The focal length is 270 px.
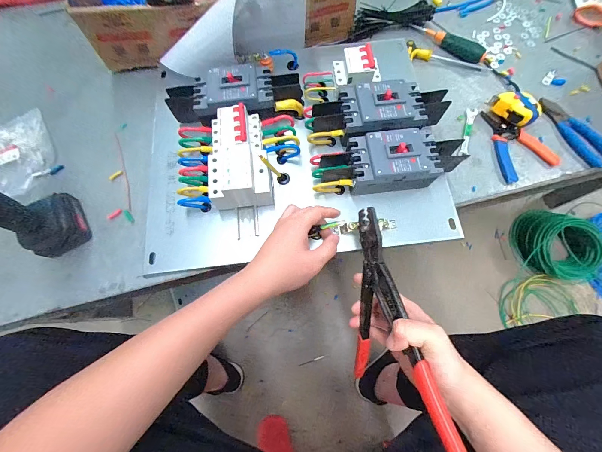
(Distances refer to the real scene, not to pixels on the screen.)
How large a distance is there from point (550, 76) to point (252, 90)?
24.30 inches

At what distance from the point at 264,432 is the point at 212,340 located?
57.8 centimetres

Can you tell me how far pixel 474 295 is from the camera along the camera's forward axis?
845mm

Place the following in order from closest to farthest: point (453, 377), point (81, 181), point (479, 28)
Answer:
point (453, 377) → point (81, 181) → point (479, 28)

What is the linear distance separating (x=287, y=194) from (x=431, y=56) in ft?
1.436

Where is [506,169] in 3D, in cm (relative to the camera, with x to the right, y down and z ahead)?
(36.1, -9.9, 47.1)

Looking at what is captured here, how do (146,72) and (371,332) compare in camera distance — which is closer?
(371,332)

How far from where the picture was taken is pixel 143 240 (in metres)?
0.421

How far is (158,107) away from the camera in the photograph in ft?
1.656

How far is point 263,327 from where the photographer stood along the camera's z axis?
77.5 cm

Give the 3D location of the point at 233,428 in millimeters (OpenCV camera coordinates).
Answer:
(-175, 524, 696)

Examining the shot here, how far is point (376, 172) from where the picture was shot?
15.21 inches

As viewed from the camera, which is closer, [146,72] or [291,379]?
[146,72]

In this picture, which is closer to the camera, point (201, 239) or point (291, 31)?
point (201, 239)

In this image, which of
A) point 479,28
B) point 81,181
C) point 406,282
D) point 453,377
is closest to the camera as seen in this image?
point 453,377

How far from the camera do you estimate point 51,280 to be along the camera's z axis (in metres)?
0.400

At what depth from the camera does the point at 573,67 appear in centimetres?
56.1

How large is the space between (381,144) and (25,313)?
57.1 centimetres

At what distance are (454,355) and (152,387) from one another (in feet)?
0.964

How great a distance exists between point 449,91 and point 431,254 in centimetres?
51.8

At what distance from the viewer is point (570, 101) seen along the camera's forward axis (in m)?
0.544

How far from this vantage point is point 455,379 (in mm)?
269

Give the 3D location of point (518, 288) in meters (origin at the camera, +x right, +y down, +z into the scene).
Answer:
(0.660, 0.191, 0.812)
